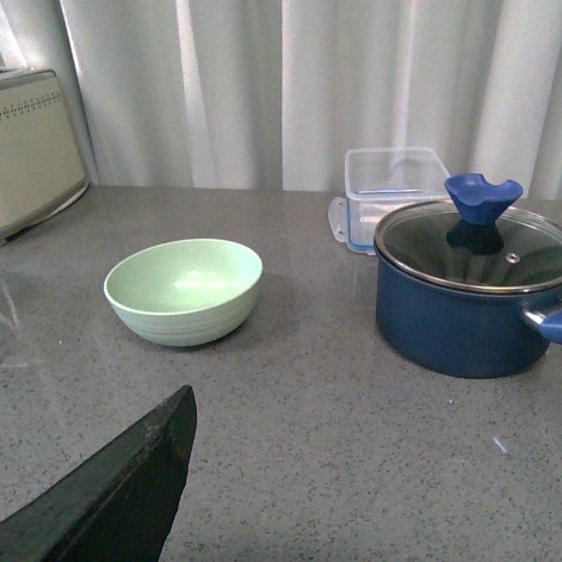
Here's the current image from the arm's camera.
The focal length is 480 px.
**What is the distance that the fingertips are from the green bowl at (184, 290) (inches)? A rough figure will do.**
16 inches

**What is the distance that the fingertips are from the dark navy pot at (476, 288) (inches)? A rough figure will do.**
10 inches

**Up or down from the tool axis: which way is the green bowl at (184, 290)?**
down

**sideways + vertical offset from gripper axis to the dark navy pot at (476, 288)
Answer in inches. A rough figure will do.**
3 inches right; 4 inches down

